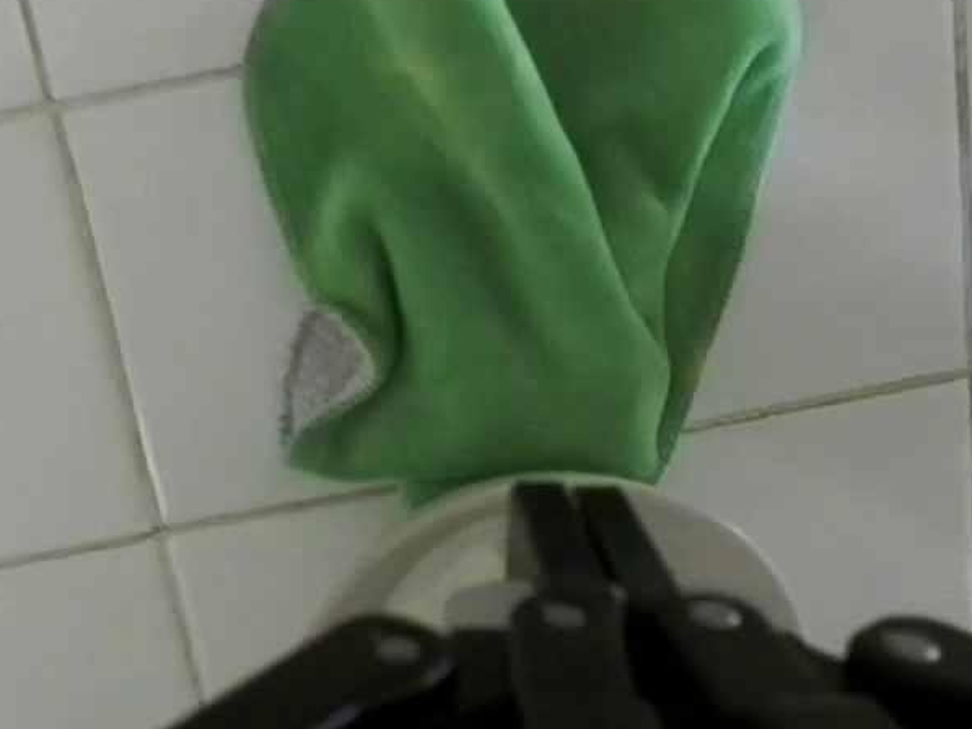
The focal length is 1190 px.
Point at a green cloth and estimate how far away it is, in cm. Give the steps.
Position in the image: (518, 95)
Edges: (280, 220), (763, 166)
Apparent size = √((763 − 280)² + (220 − 166)²) = 486 px
Physical size ≈ 11.8 cm
Depth = focal length × physical size ÷ apparent size = 1190 × 11.8 ÷ 486 = 28.9 cm
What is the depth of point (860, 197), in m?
0.31
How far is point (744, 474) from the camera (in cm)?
32.6
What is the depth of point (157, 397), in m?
0.31
